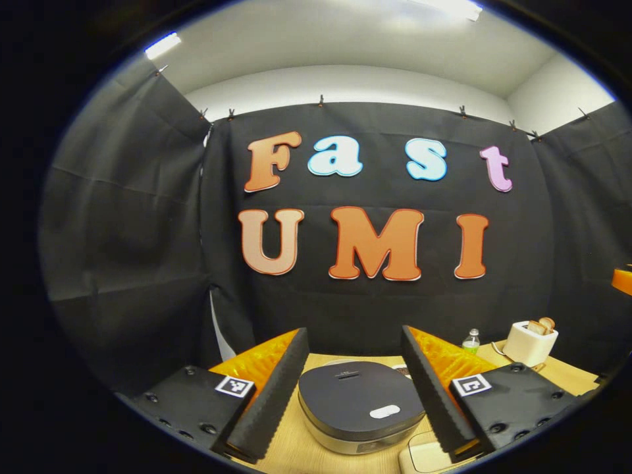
depth check: the point at column 459, row 197 beyond the point at column 272, row 128? Yes or no?
=> no
depth check: the point at column 446, row 164 beyond the point at column 310, row 135? Yes or no?
=> no
depth check: the point at column 306, row 263 beyond the point at column 230, row 291? Yes or no?
=> no
Estimate depth: the point at column 200, row 312. Answer in a sentence.
=> The depth of the point at column 200, row 312 is 857 mm.
